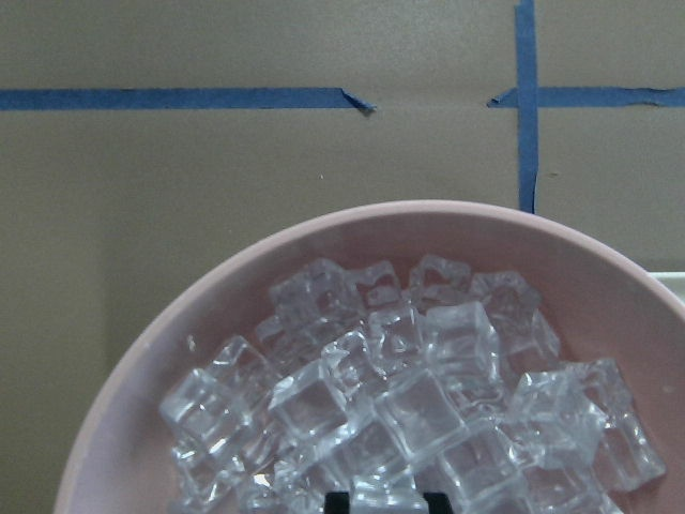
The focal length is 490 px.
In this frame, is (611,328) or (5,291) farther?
(5,291)

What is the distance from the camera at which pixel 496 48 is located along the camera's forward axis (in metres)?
0.240

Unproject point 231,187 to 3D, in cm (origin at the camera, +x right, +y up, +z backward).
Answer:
(-5.3, 3.2, -23.4)

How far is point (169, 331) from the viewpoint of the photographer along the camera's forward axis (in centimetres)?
15.2

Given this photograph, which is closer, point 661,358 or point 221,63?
point 661,358

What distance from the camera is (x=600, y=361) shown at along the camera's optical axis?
0.583ft

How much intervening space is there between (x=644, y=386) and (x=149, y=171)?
0.732ft

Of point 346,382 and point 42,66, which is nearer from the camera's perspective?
point 346,382

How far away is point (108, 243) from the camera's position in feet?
0.759

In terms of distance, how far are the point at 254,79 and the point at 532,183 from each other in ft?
0.466

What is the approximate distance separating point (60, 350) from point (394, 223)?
0.563ft

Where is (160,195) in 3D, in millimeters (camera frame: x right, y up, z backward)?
(-86, 28, -233)

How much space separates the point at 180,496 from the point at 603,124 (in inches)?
9.63

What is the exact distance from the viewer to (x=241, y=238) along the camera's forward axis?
0.765 feet

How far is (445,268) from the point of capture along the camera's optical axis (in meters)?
0.179

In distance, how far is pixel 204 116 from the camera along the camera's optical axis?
0.234m

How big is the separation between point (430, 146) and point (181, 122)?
0.390 feet

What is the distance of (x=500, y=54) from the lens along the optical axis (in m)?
0.240

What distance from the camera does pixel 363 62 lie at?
0.779 feet

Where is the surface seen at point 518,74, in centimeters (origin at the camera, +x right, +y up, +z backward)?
(8.5, 8.8, -24.0)

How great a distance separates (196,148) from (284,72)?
0.055 meters
